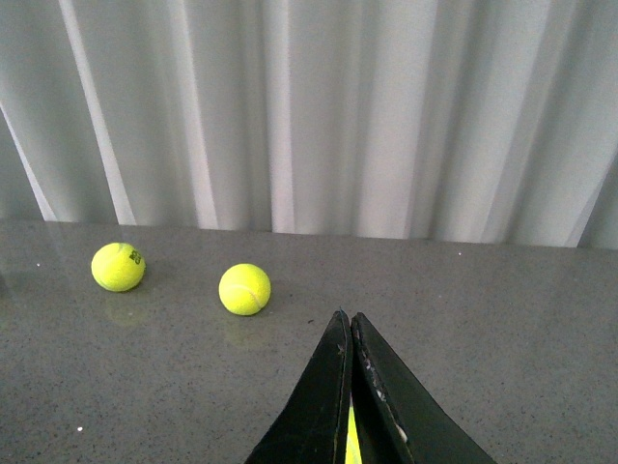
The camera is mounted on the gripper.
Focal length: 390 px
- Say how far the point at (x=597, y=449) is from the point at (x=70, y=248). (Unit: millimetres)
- around 762 millimetres
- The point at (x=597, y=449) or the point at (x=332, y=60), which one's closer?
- the point at (x=597, y=449)
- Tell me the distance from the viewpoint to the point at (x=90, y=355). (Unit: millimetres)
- around 456 millimetres
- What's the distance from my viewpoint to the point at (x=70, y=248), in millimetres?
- around 649 millimetres
